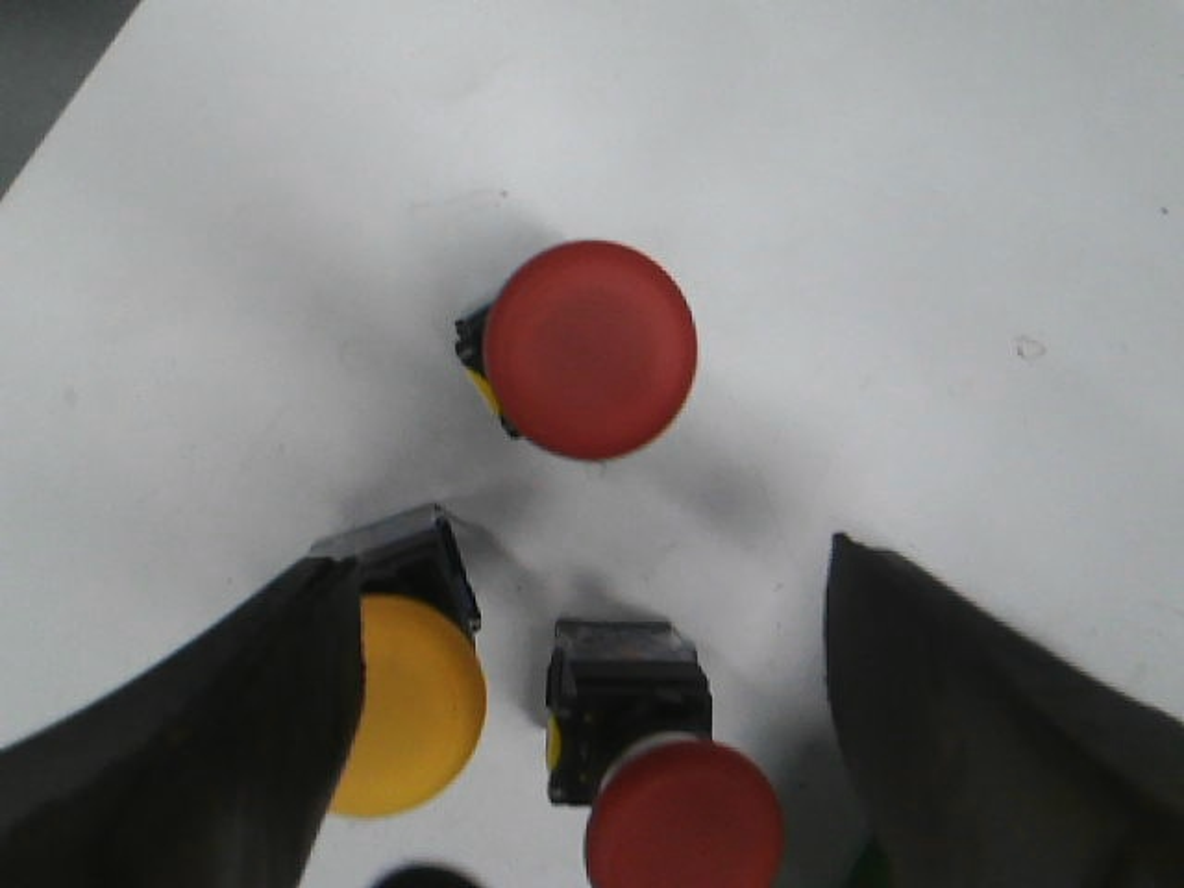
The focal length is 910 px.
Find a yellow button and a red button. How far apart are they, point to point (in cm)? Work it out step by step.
Yellow button: pixel (420, 722), depth ≈ 16.0 cm
Red button: pixel (589, 332), depth ≈ 16.2 cm
Gap in the image plane ≈ 7.5 cm
Depth gap = 16.2 − 16.0 = 0.2 cm
Total distance = √(gap in the image plane² + depth gap²) = √(7.5² + 0.2²) = 7.5 cm
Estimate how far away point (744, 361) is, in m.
0.241
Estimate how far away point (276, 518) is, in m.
0.224
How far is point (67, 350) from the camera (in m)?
0.212
